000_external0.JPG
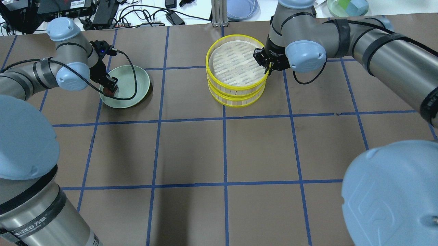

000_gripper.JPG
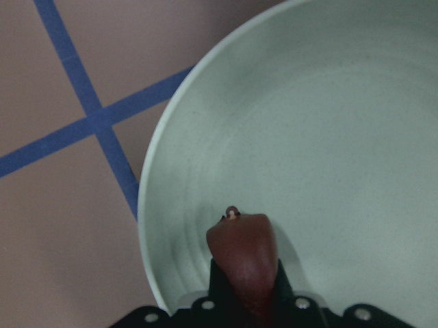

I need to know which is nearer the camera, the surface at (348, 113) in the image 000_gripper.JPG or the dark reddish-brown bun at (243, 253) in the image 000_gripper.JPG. the dark reddish-brown bun at (243, 253) in the image 000_gripper.JPG
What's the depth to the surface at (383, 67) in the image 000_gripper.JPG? 15 centimeters
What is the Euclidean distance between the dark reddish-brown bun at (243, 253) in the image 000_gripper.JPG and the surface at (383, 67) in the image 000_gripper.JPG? 11 centimeters
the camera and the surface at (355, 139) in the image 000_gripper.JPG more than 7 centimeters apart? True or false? true
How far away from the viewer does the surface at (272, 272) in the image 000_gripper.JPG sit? 13 centimeters
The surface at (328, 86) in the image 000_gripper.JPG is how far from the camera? 15 centimeters
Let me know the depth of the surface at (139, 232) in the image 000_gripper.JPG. 14 centimeters
